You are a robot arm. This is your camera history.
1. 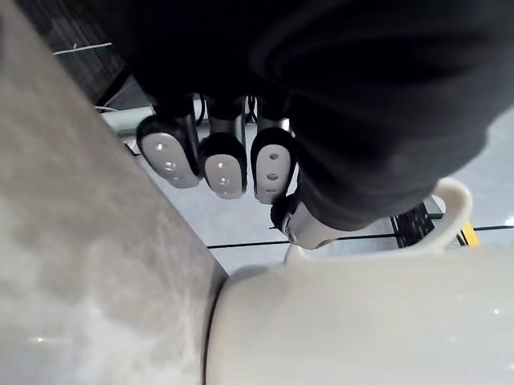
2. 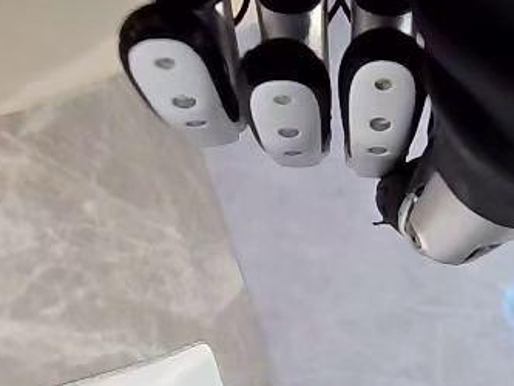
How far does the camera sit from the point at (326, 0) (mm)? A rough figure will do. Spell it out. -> one hundred nine millimetres
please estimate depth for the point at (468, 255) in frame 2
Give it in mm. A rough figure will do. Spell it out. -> one hundred three millimetres
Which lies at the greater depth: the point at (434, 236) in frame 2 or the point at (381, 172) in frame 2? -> the point at (381, 172) in frame 2
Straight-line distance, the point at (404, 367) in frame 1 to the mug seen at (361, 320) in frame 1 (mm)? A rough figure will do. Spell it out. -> twenty-two millimetres
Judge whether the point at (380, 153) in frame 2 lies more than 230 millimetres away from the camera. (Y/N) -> N
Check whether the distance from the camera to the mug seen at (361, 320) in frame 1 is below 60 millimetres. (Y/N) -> N
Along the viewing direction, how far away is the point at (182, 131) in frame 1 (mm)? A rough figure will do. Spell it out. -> ninety-six millimetres
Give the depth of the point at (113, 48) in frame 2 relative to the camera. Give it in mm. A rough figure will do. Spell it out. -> one hundred ninety-eight millimetres
